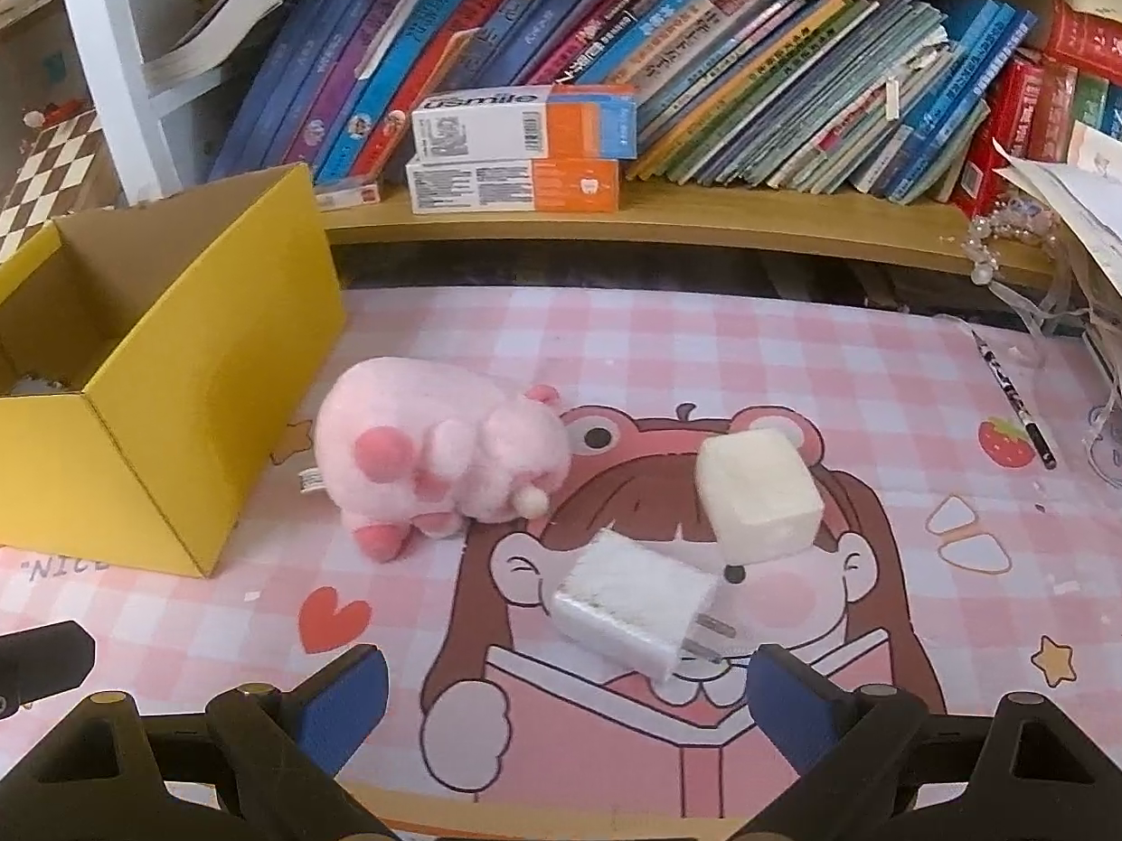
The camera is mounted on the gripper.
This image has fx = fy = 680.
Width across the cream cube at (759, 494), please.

5.0 cm

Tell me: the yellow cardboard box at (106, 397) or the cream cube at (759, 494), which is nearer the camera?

The yellow cardboard box

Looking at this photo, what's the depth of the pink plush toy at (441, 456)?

25.5 cm

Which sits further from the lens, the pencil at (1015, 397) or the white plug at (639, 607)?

The pencil

